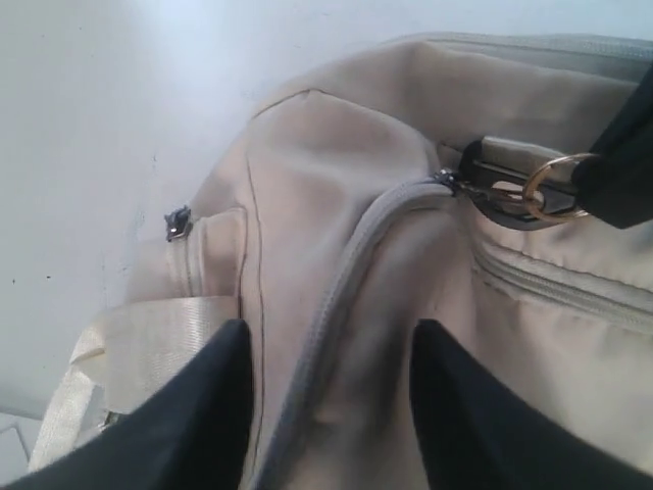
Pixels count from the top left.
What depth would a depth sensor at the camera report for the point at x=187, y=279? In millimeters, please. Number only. 179
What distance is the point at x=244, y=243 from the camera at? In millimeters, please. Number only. 167
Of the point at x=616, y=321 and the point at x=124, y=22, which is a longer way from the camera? point at x=124, y=22
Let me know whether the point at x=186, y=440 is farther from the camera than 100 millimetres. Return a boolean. false
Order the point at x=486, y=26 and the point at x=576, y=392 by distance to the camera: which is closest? point at x=576, y=392
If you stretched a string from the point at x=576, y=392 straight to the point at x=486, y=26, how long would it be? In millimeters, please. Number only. 353
